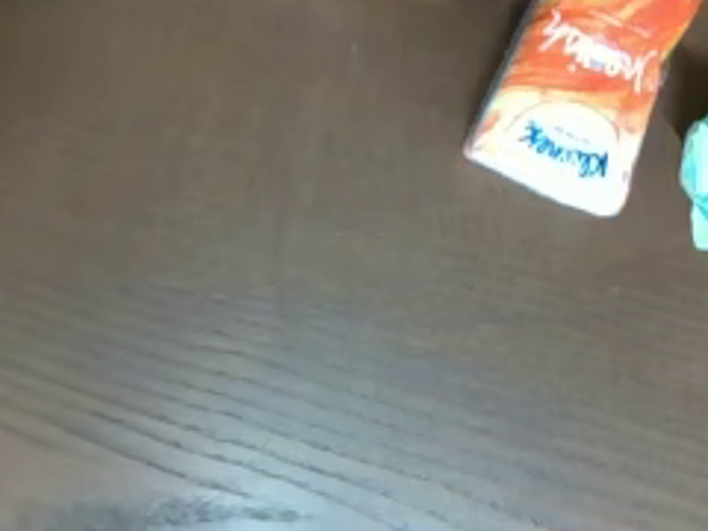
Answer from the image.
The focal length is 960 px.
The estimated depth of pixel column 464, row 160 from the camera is 0.323 m.
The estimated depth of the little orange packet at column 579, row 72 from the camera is 0.285 m.
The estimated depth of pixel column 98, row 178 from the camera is 0.334 m.
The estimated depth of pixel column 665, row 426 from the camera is 0.320 m.
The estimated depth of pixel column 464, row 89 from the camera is 0.322 m.
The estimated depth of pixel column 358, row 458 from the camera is 0.329 m.
